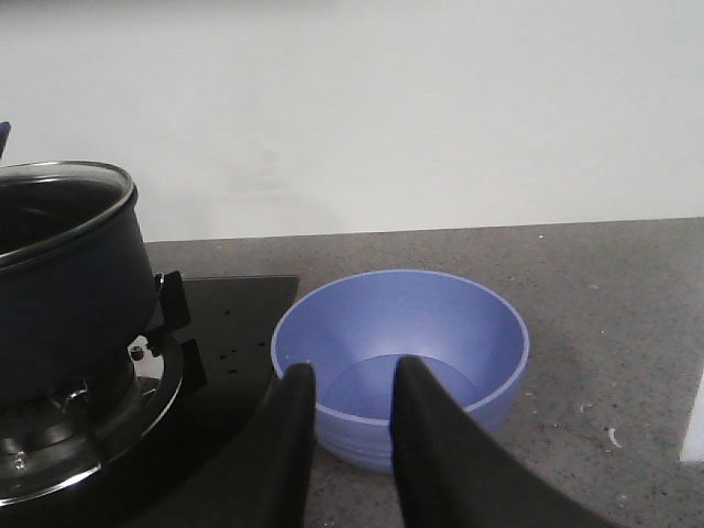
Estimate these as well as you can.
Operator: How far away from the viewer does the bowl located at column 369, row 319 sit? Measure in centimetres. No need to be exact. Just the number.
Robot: 41
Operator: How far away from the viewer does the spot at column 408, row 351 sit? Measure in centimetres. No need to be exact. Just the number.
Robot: 40
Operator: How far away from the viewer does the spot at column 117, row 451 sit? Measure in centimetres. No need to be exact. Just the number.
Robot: 33
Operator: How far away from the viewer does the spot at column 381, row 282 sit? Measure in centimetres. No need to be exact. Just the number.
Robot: 41
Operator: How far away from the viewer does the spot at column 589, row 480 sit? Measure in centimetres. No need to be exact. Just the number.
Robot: 30
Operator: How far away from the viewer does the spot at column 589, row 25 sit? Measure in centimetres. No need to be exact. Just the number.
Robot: 51
